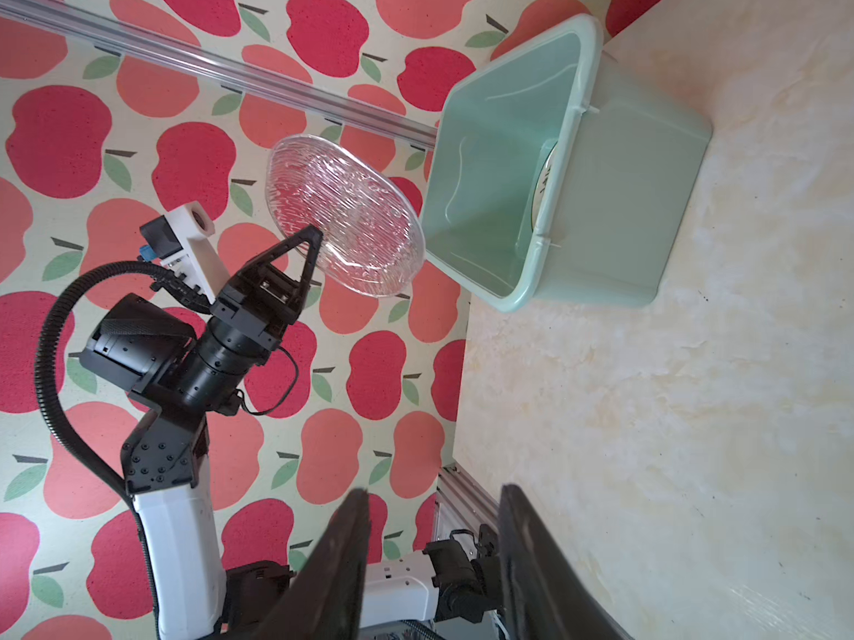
Break down the path from the hand to the bin at 567,154 into its three gripper-frame parts.
1. 11.9 centimeters left, 4.5 centimeters down and 26.8 centimeters forward 2. 11.9 centimeters right, 4.5 centimeters up and 26.8 centimeters forward 3. 11.9 centimeters right, 4.5 centimeters down and 26.8 centimeters forward 4. 11.9 centimeters left, 4.5 centimeters up and 26.8 centimeters forward
2. 11.9 centimeters right, 4.5 centimeters up and 26.8 centimeters forward
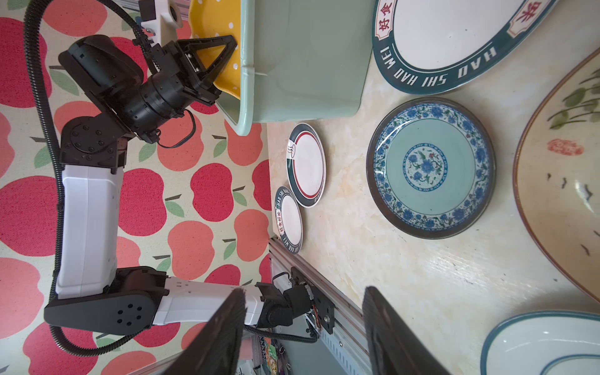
Break down the path from the hand to the plate at 430,154 into its three gripper-frame parts.
1. 14.9 centimeters right, 0.2 centimeters up and 16.5 centimeters forward 2. 14.9 centimeters left, 0.2 centimeters up and 16.5 centimeters forward
1. 14.9 centimeters right, 0.2 centimeters up and 16.5 centimeters forward
